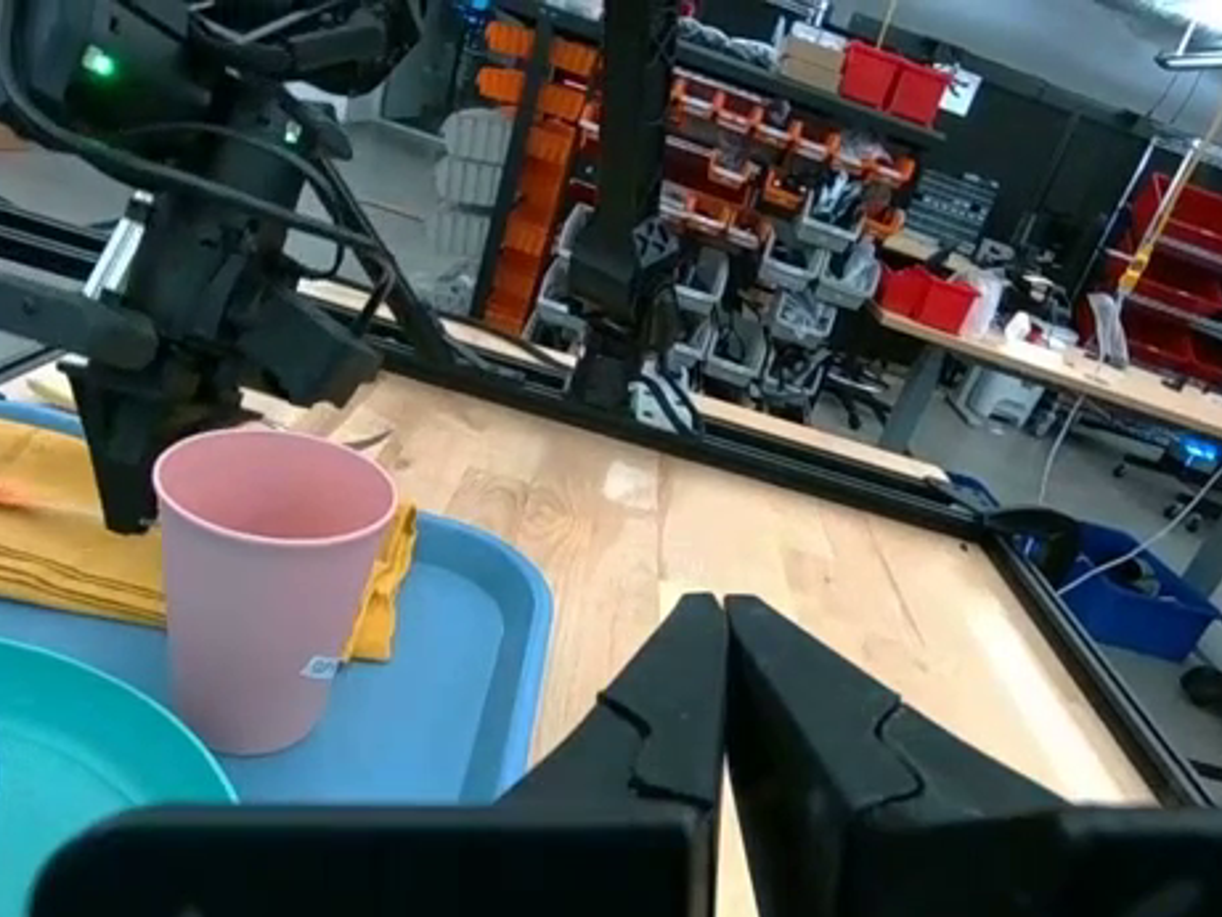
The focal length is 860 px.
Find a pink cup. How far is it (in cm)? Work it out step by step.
Position in the image: (277, 502)
Edges: (270, 429), (296, 741)
Apparent size = √((296 − 270)² + (741 − 429)²) = 313 px
Real size ≈ 12.3 cm
Depth = focal length × real size / apparent size = 860 × 12.3 / 313 = 33.8 cm
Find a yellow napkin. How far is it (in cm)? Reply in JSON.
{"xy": [35, 555], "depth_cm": 37.1}
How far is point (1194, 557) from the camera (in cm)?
301.1
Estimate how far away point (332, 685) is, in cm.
37.8
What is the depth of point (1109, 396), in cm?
234.1
